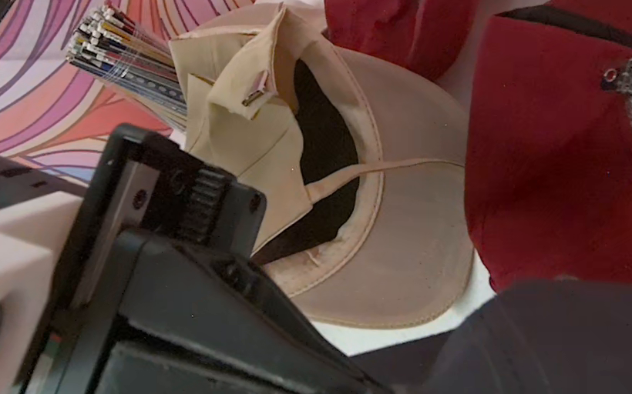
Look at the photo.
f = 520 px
### point (401, 289) further from lens than point (511, 53)
Answer yes or no.
yes

### depth of point (194, 36) relative to point (478, 195), how much more
No need to be exact. Write numbers in words.
twenty-eight centimetres

### From the camera's viewpoint, is point (85, 372) closer in than the bigger red cap located at (585, 260)? Answer yes or no.
yes

### what depth is point (344, 306) at
No need to be exact. Write numbers in words.
thirty-five centimetres

